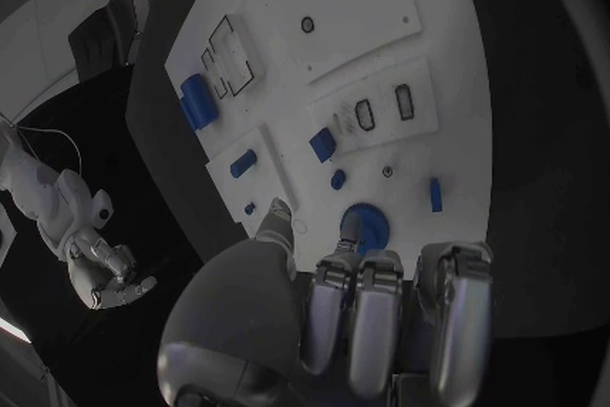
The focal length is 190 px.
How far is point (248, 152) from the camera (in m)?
0.240
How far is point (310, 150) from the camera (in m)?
0.217
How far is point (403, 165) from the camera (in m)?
0.168
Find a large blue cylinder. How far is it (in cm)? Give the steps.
Pixel: (195, 103)
Edges: (187, 78), (207, 124)
Apparent size = sqrt((207 - 187)^2 + (124 - 78)^2) = 50 px
Actual size: about 6.1 cm
Depth = focal length * actual size / apparent size = 190 * 6.1 / 50 = 23.2 cm
